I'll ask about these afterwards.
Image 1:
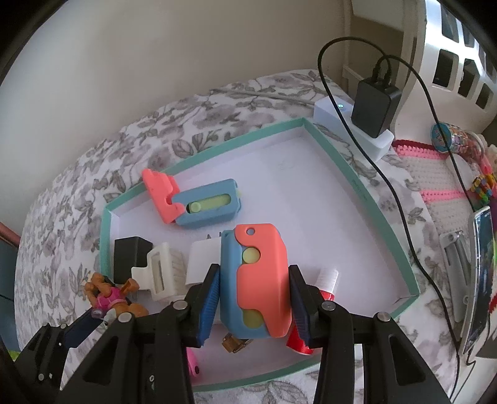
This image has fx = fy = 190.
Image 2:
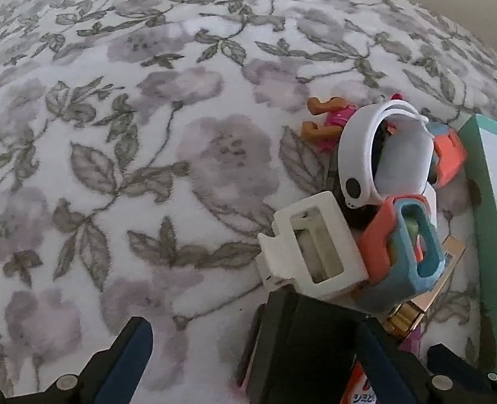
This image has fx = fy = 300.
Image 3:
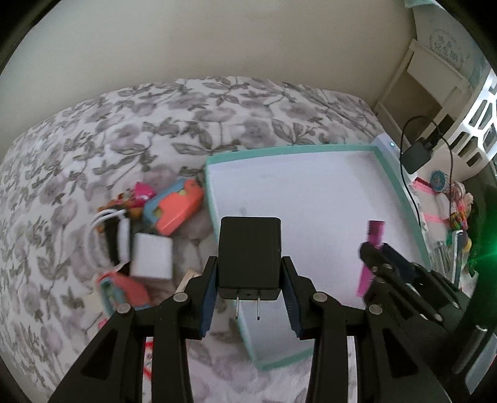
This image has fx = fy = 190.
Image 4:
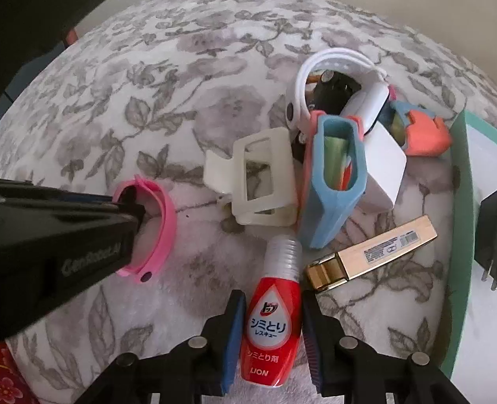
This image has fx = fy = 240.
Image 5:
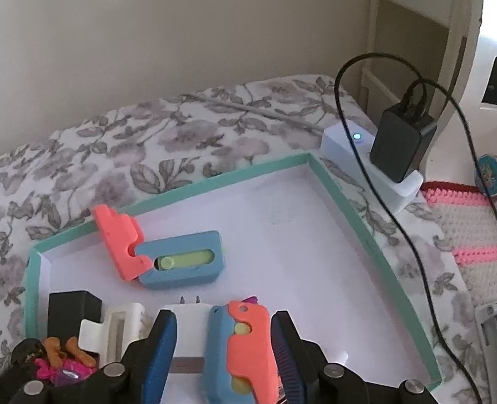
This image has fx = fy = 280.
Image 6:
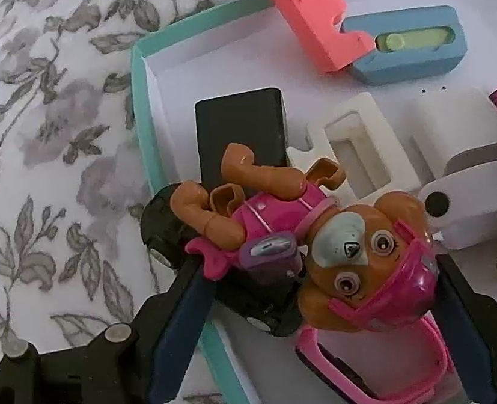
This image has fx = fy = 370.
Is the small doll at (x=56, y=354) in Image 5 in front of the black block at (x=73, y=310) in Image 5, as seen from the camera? Yes
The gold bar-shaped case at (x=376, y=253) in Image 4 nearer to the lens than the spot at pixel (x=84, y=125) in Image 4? Yes
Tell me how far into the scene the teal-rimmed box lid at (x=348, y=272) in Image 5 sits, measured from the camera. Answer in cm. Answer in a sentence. Measured from the camera, the teal-rimmed box lid at (x=348, y=272) in Image 5 is 21.5 cm away.
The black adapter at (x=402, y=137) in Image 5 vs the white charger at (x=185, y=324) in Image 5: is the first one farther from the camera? Yes
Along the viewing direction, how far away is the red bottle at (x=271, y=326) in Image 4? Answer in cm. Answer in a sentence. The estimated depth of the red bottle at (x=271, y=326) in Image 4 from the camera is 9.5 cm.
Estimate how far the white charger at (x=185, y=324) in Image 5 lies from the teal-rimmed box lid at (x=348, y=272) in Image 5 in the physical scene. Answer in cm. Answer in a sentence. The teal-rimmed box lid at (x=348, y=272) in Image 5 and the white charger at (x=185, y=324) in Image 5 are 13.5 cm apart.
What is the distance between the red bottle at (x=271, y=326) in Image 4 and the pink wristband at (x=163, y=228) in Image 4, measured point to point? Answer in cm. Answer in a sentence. The red bottle at (x=271, y=326) in Image 4 and the pink wristband at (x=163, y=228) in Image 4 are 7.9 cm apart.
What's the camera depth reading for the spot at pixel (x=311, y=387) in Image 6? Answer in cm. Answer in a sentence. From the lens, the spot at pixel (x=311, y=387) in Image 6 is about 14.7 cm away.
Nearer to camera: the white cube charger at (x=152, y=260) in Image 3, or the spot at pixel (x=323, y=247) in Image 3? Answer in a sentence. Of the white cube charger at (x=152, y=260) in Image 3 and the spot at pixel (x=323, y=247) in Image 3, the camera is closer to the white cube charger at (x=152, y=260) in Image 3.
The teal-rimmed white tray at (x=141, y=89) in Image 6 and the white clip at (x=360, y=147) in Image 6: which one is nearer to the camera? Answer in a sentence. Looking at the teal-rimmed white tray at (x=141, y=89) in Image 6 and the white clip at (x=360, y=147) in Image 6, the camera sits closer to the white clip.
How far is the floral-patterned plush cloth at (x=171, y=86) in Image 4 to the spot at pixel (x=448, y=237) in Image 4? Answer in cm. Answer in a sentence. In the real scene, the floral-patterned plush cloth at (x=171, y=86) in Image 4 and the spot at pixel (x=448, y=237) in Image 4 are separated by 27.1 cm, point to point.
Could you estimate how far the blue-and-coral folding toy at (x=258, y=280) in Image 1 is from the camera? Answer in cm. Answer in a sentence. The distance between the lens and the blue-and-coral folding toy at (x=258, y=280) in Image 1 is 10.3 cm.
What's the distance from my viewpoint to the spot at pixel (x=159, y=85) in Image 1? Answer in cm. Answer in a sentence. The distance between the lens and the spot at pixel (x=159, y=85) in Image 1 is 33.2 cm.
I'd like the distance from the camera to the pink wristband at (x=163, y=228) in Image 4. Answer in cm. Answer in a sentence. Along the camera's viewing axis, the pink wristband at (x=163, y=228) in Image 4 is 13.0 cm out.
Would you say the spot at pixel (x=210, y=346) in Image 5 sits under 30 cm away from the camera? Yes
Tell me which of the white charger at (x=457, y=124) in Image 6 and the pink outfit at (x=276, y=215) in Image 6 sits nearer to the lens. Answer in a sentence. Of the white charger at (x=457, y=124) in Image 6 and the pink outfit at (x=276, y=215) in Image 6, the one in front from the camera's view is the pink outfit.
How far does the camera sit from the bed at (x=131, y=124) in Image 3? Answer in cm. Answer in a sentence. Relative to the camera, the bed at (x=131, y=124) in Image 3 sits at a depth of 26.3 cm.
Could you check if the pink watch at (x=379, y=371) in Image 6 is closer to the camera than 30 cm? Yes
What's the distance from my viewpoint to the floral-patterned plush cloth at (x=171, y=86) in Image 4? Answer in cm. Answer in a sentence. The floral-patterned plush cloth at (x=171, y=86) in Image 4 is at a depth of 21.7 cm.
